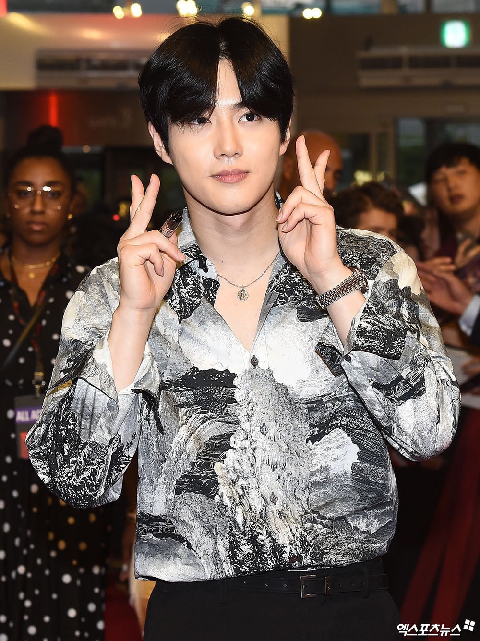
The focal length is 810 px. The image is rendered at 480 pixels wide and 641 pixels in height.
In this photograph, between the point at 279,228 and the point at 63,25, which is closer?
the point at 279,228

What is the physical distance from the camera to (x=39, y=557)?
290 cm

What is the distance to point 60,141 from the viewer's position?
3668 millimetres

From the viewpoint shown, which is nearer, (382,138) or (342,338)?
(342,338)

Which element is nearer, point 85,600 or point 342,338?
point 342,338

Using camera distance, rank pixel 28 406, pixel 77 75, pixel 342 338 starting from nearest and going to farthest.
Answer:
pixel 342 338 < pixel 28 406 < pixel 77 75

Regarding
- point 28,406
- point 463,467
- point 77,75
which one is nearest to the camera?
point 28,406

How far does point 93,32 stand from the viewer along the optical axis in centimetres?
774

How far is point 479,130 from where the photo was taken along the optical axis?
8125mm

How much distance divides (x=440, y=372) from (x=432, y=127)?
7.33 m

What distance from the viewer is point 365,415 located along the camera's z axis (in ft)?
4.53

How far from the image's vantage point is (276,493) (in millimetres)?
1321

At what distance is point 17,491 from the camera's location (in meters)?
2.88

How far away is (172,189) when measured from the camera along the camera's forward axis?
24.2 ft

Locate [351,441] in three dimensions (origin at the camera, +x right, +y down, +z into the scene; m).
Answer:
(0.19, 0.20, 1.35)

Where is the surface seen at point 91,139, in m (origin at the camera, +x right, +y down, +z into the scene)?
(-1.42, -1.73, 7.75)

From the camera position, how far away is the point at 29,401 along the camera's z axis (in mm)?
2836

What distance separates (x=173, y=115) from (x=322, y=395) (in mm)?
550

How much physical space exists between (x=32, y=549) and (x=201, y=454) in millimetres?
1796

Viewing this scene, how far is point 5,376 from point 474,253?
6.36ft

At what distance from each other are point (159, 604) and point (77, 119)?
6.99m

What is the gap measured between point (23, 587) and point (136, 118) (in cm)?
568

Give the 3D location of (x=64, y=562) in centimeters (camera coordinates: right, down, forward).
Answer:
(-64, 88, 292)
